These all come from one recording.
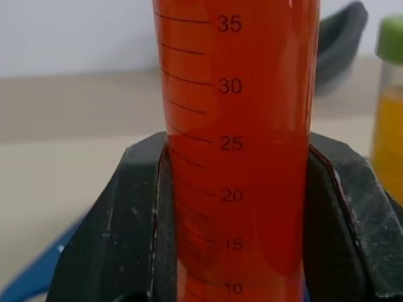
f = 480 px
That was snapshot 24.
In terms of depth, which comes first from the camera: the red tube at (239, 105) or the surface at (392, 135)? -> the red tube at (239, 105)
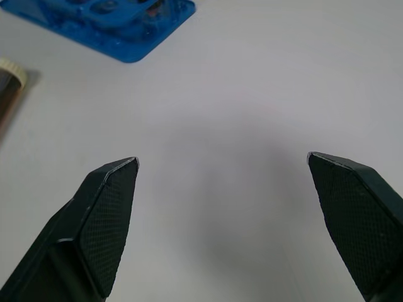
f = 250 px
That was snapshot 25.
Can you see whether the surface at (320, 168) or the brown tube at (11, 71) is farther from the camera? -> the brown tube at (11, 71)
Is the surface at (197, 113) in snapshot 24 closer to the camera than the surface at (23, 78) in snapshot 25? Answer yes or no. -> yes
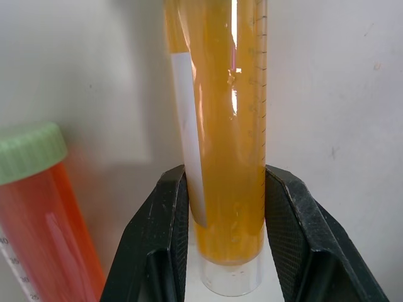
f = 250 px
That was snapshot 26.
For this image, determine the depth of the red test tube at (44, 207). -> 8.9 centimeters
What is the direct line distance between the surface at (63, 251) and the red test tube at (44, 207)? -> 2.1 centimeters
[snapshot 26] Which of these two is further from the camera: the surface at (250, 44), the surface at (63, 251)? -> the surface at (63, 251)
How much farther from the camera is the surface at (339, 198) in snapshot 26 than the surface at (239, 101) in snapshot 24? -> 3.9 centimeters
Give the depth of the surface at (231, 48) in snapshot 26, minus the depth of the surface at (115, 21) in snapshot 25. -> -16.4 centimeters
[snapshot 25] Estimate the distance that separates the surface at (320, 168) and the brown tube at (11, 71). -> 27.9 centimeters
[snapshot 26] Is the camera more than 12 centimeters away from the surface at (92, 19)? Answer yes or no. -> no
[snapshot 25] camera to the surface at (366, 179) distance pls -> 7.0 centimeters
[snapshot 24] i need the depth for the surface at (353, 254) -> 6.3 centimeters
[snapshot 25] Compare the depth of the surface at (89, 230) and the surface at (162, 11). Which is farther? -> the surface at (162, 11)
